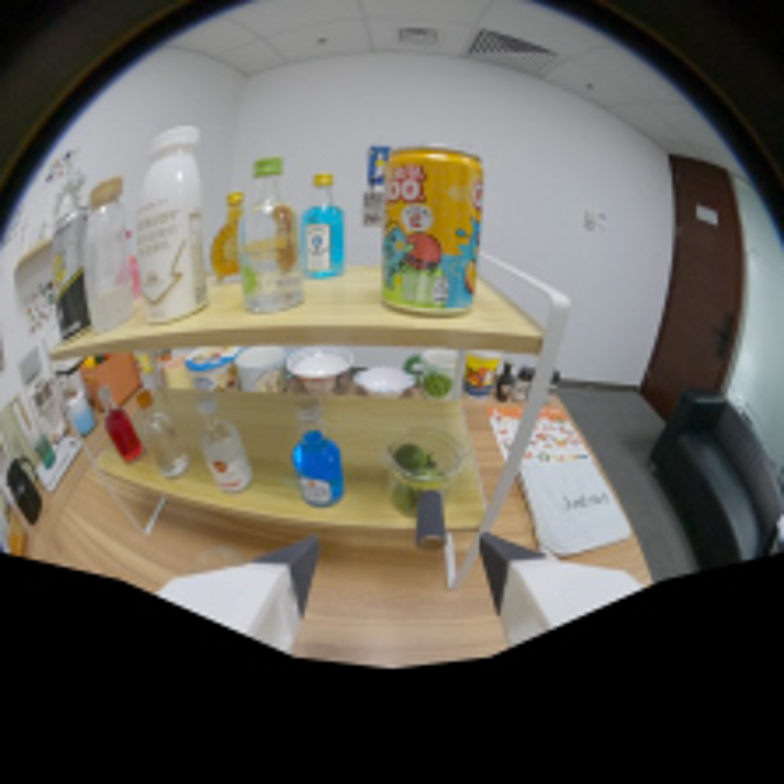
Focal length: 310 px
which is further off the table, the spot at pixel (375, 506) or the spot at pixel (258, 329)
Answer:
the spot at pixel (258, 329)
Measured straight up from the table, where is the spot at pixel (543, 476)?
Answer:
20 millimetres
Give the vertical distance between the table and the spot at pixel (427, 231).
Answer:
375 millimetres
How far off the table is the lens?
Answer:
378 millimetres
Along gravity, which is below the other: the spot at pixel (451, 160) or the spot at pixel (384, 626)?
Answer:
the spot at pixel (384, 626)
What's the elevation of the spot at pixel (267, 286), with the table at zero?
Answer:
345 millimetres
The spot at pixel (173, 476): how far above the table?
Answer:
164 millimetres
